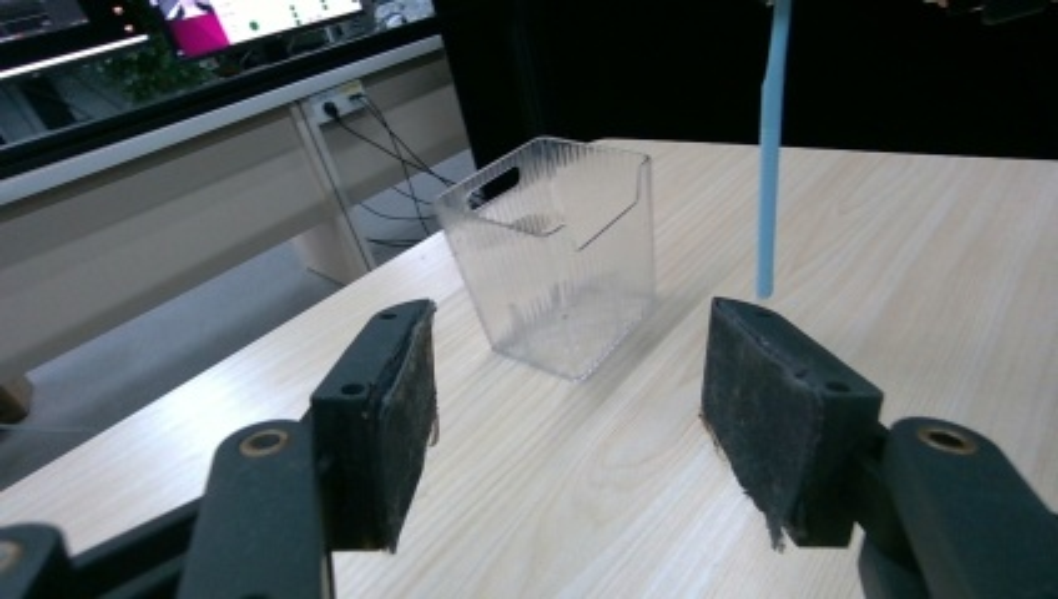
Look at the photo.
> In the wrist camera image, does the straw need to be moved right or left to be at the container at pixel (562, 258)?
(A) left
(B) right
(A)
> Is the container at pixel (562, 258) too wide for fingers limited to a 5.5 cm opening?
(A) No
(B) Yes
(B)
